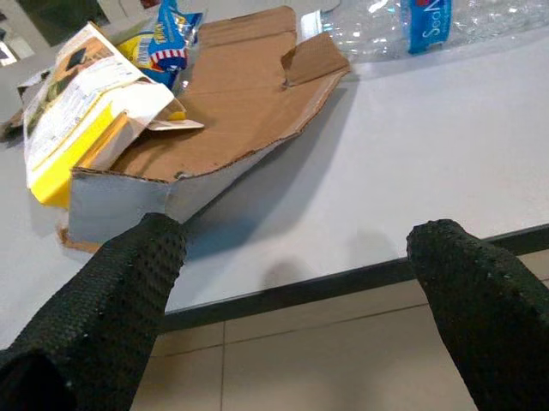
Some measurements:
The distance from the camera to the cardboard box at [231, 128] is 22.2 cm.
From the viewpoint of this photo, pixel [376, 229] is 14.2 cm away.
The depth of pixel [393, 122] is 18.6 cm.
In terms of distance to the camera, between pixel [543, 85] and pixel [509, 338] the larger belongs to pixel [543, 85].
